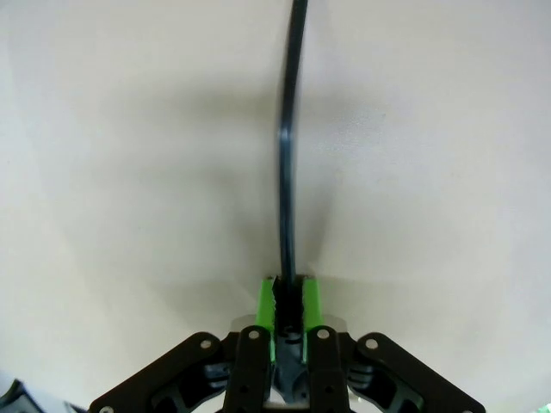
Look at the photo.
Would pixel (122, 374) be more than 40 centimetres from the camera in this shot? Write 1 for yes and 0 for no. 0
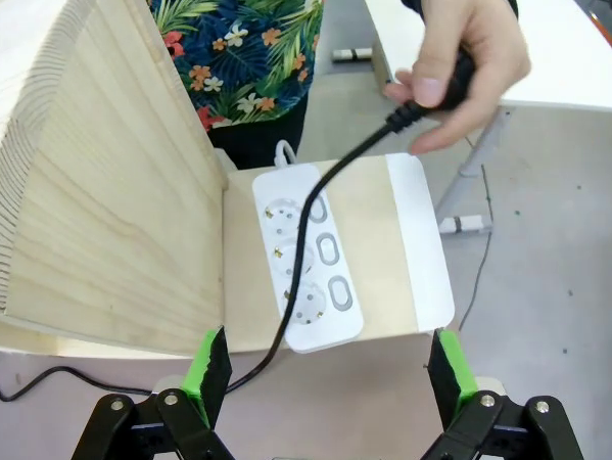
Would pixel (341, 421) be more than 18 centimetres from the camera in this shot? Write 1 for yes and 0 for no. 1
